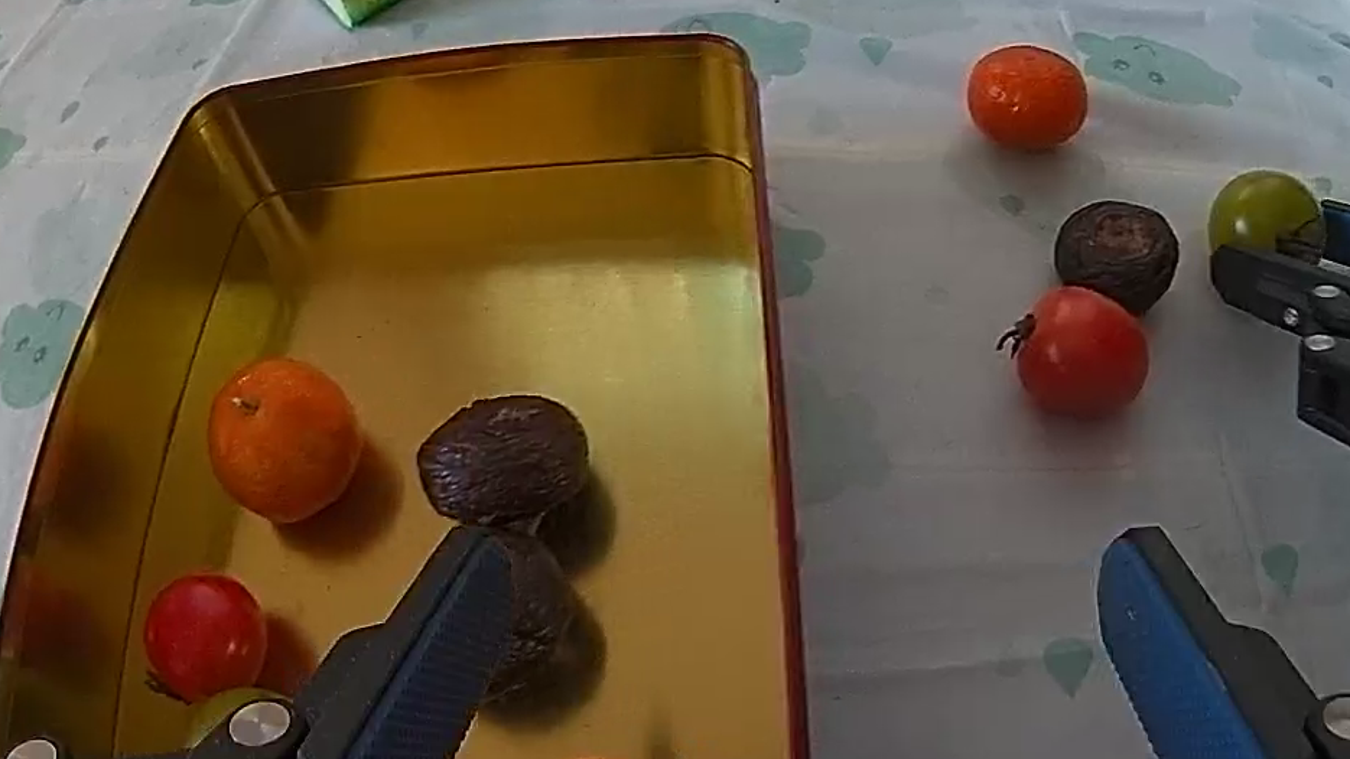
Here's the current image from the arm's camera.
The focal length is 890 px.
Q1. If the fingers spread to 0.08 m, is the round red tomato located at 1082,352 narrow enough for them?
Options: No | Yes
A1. Yes

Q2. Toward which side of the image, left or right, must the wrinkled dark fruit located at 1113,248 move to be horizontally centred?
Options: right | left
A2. left

